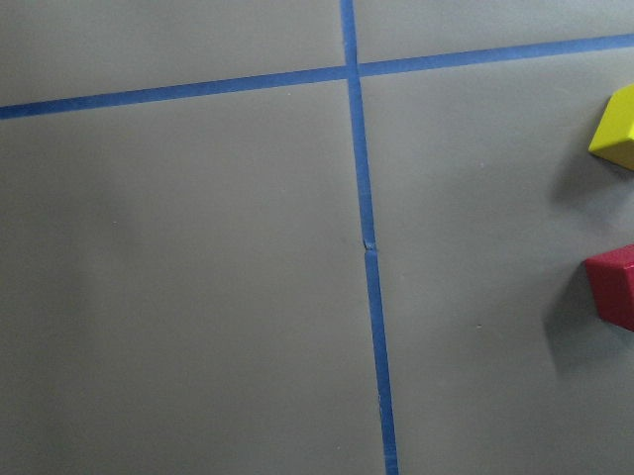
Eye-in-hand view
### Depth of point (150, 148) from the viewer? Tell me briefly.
About 0.354 m from the camera.

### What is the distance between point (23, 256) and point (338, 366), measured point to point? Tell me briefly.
~0.261 m

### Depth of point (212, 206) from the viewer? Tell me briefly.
0.354 m, roughly.

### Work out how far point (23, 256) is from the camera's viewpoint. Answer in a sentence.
I'd say 0.360 m.

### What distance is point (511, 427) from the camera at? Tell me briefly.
About 0.356 m from the camera.

